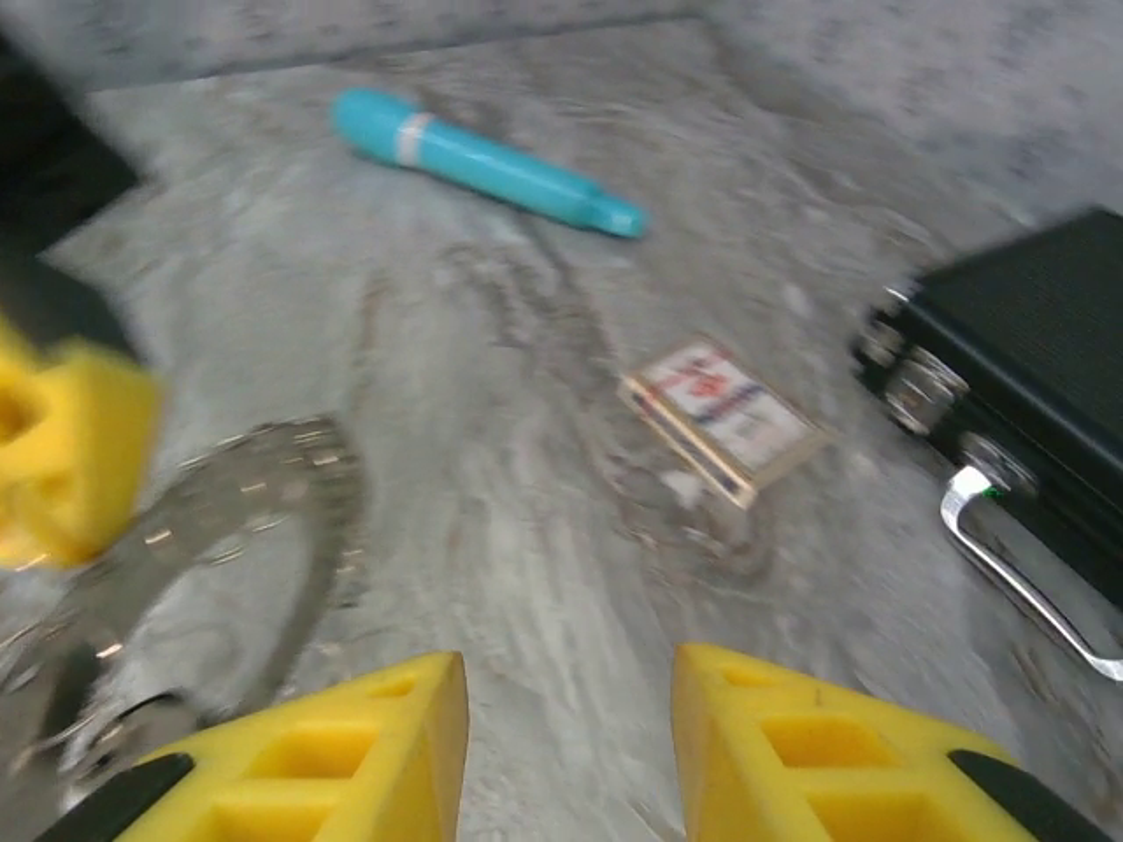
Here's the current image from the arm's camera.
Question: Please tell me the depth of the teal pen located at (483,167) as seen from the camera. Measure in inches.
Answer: 18.1

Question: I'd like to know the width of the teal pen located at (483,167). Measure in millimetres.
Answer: 35

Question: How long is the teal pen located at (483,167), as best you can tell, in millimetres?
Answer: 237

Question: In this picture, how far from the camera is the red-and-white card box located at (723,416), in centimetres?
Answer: 34.1

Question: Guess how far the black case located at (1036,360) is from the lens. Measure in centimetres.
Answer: 31.7

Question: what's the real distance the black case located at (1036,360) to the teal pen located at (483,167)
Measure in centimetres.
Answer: 34.1

